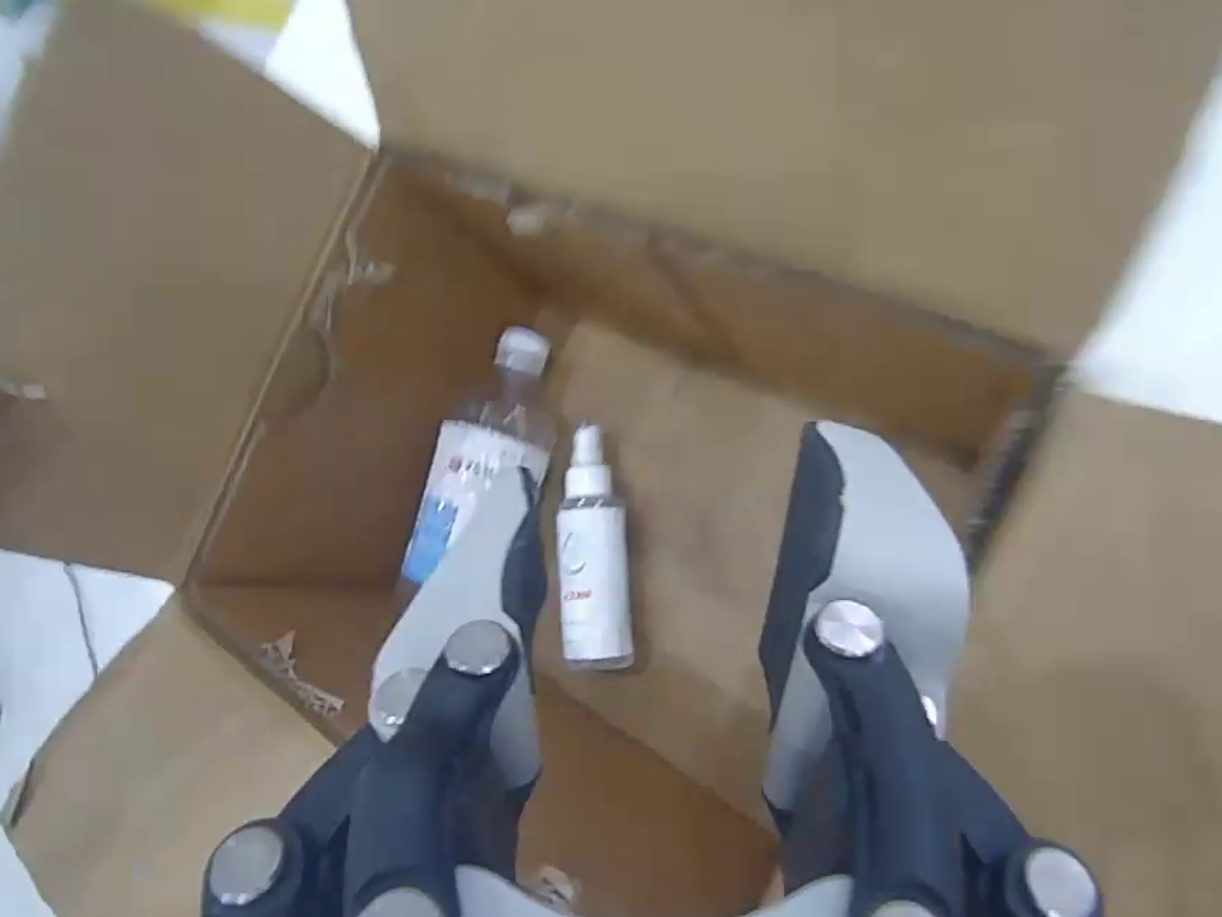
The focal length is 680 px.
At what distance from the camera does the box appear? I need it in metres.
It's 0.195 meters away.
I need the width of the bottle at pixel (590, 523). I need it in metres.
My estimate is 0.037 meters.
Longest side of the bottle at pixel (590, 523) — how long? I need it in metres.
I make the bottle at pixel (590, 523) about 0.134 meters.
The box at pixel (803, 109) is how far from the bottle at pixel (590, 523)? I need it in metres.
Just about 0.236 meters.
